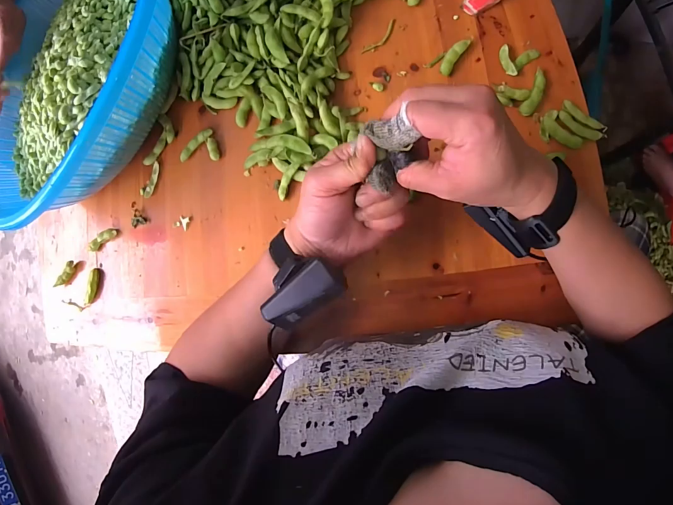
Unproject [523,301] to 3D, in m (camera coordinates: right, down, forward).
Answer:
(0.188, 0.051, 0.357)

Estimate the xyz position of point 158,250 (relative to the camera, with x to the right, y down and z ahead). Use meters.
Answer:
(-0.218, -0.001, 0.439)

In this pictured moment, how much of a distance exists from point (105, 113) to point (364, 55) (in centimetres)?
28.2

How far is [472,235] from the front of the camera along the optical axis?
370 mm

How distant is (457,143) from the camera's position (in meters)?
0.23

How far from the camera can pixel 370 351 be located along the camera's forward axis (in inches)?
11.56

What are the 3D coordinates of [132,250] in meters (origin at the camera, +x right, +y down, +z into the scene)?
(-0.263, 0.001, 0.448)

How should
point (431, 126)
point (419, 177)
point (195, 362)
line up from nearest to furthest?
point (431, 126) → point (419, 177) → point (195, 362)

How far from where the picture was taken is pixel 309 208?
29.4cm

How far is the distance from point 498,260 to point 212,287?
31.1 centimetres

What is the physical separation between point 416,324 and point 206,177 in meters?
0.28

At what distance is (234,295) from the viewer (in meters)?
0.35

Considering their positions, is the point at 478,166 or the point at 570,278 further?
the point at 570,278

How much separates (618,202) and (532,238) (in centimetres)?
82.2

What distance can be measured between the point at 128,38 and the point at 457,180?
1.035ft

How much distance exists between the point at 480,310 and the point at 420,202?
0.409ft

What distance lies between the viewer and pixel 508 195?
0.795 feet

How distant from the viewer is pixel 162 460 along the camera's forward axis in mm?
228

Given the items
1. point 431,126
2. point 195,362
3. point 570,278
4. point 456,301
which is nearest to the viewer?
point 431,126

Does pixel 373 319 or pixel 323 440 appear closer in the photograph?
pixel 323 440

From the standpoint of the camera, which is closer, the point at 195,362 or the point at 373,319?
the point at 195,362

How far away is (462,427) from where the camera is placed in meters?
0.21

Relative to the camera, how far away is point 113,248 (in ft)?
1.50
